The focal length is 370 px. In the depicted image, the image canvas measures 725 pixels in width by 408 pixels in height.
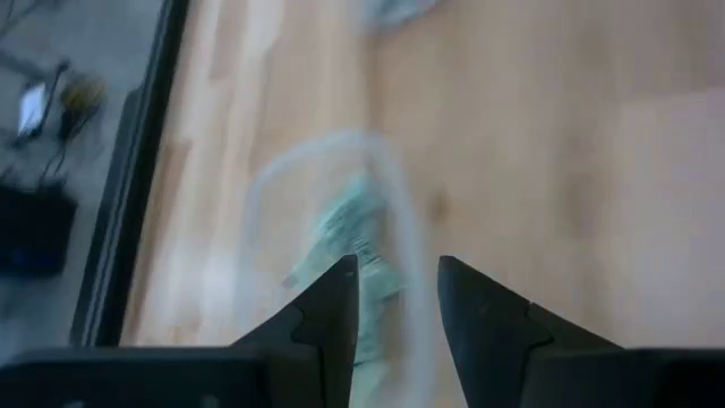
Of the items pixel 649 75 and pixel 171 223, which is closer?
pixel 649 75

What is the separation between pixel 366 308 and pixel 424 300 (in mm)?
31

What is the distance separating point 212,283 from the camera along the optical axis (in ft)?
0.885

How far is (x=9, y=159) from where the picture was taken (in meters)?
2.530

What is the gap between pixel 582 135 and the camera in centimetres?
17.5

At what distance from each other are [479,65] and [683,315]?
15.4 cm

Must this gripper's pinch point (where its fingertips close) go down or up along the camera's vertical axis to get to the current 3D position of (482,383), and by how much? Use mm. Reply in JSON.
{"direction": "down", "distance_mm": 18}

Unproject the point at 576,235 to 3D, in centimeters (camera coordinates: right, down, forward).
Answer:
(9.6, 1.3, 16.6)

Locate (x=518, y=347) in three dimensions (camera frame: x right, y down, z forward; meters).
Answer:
(0.025, 0.023, 0.061)

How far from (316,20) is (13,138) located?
3.312m

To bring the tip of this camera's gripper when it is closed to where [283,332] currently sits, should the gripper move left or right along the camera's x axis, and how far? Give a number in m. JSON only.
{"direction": "left", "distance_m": 0.024}

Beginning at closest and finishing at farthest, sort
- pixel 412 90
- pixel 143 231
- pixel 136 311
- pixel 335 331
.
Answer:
pixel 335 331
pixel 412 90
pixel 136 311
pixel 143 231

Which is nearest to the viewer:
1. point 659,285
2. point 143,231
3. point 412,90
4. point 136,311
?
point 659,285

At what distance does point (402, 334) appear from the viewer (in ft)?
0.629

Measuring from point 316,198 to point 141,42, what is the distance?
2.617 m

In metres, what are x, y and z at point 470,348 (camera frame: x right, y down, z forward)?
(0.023, 0.031, 0.080)

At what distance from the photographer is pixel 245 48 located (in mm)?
324

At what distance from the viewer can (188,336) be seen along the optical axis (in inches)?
10.57

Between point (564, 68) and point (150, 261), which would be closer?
point (564, 68)

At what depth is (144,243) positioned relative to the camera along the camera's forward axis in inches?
12.71

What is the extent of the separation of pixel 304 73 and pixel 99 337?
0.891 ft

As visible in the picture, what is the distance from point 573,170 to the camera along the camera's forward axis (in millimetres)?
173

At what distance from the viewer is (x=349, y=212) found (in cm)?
20.5

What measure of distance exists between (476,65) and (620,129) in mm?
83

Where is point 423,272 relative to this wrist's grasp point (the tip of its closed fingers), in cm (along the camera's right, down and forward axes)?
(2.0, 1.6, 8.6)

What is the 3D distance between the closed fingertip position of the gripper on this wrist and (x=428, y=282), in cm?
8.9

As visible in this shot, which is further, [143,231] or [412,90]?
[143,231]
